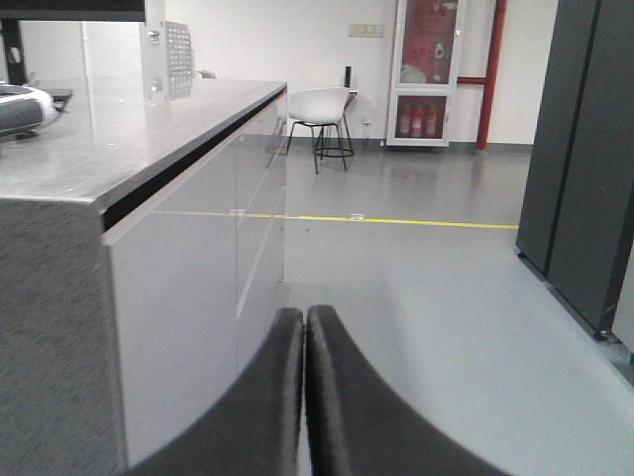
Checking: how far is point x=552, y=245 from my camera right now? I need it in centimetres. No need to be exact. 231
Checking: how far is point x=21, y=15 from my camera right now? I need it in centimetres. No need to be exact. 107
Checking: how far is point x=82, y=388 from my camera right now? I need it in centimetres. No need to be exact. 46
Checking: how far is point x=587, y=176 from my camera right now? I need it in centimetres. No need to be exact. 201
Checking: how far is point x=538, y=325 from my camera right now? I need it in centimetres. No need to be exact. 200
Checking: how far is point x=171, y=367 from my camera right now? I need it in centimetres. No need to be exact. 63
